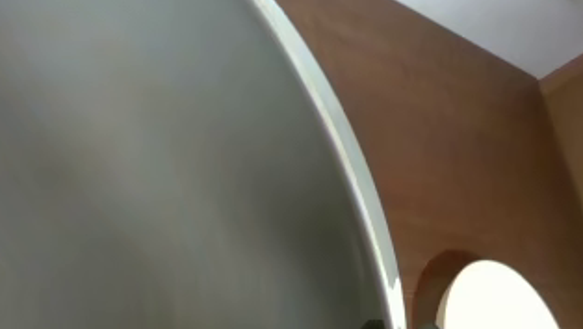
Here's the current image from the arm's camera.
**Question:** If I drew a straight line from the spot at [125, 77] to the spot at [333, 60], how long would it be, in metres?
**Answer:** 0.444m.

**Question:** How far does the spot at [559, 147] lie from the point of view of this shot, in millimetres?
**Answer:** 792mm.

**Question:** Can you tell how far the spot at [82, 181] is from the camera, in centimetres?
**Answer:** 13.9cm.

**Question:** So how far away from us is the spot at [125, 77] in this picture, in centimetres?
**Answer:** 12.8cm.

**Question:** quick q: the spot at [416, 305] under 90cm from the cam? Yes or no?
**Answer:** Yes.

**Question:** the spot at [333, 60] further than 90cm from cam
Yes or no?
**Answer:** No.

